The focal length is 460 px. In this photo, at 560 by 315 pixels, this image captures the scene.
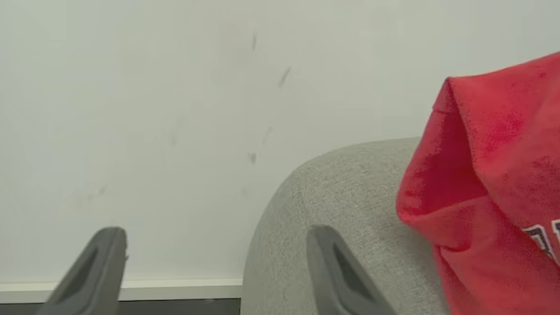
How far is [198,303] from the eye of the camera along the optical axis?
1.938 feet

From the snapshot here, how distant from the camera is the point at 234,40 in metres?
0.474

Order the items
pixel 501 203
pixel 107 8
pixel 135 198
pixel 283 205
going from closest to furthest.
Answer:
pixel 501 203 < pixel 283 205 < pixel 107 8 < pixel 135 198

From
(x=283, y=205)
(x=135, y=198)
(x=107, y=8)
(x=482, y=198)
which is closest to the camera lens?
(x=482, y=198)

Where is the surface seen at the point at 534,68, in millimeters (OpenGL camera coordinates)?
(105, 36, -200)

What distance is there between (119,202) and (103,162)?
0.176 ft

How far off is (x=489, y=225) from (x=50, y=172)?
46.8 cm

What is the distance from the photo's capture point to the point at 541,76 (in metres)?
0.194

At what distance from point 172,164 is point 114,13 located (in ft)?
0.549

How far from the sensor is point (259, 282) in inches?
12.84

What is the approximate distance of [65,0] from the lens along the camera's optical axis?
0.437m

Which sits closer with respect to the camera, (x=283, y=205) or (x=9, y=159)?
(x=283, y=205)

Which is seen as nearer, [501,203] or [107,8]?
[501,203]

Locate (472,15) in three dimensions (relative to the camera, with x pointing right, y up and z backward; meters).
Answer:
(0.195, 0.142, -0.497)

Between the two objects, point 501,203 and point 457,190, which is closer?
point 501,203

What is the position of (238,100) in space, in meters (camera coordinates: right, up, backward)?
(-0.045, 0.061, -0.497)

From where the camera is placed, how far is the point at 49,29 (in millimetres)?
443

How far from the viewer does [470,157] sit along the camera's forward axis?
0.205 metres

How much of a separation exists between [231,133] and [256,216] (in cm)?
11.3

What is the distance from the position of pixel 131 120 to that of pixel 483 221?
0.394 metres

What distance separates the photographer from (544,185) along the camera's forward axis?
0.157 meters

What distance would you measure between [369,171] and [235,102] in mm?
219

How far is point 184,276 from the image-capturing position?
0.576m
